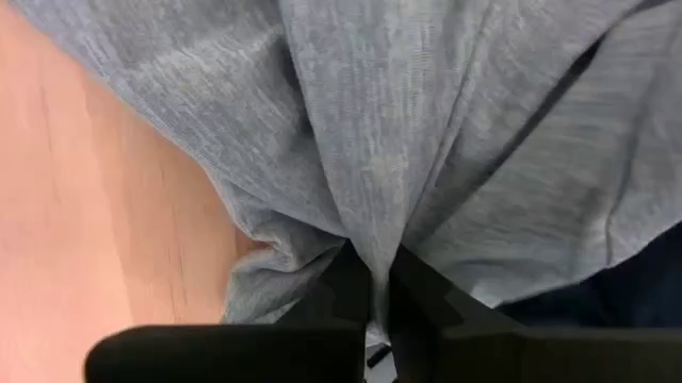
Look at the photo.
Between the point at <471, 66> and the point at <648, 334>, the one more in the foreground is the point at <648, 334>.
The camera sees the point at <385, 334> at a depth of 9 cm.
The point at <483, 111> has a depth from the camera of 11 cm.
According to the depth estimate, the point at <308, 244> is 11 cm from the camera.
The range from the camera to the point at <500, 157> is 11 cm.
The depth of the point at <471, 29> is 10 cm.
